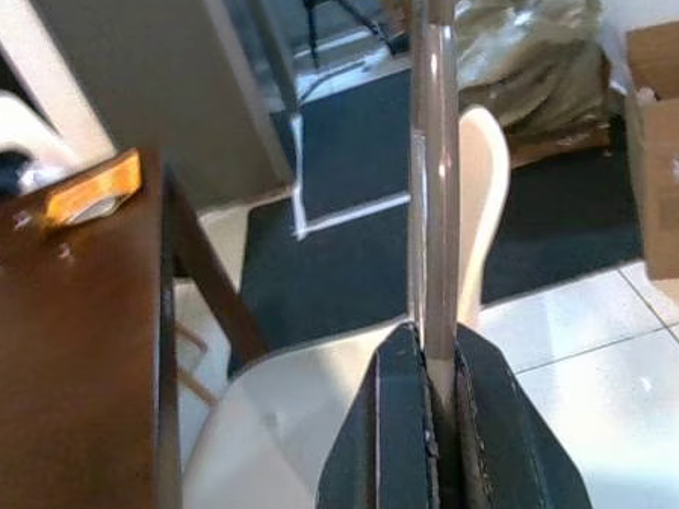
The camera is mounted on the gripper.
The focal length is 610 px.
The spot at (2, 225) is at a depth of 32 in.
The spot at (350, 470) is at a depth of 3 in.
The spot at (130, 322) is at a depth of 20 in.
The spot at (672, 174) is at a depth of 45 in.
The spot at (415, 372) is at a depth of 3 in.
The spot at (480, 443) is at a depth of 3 in.
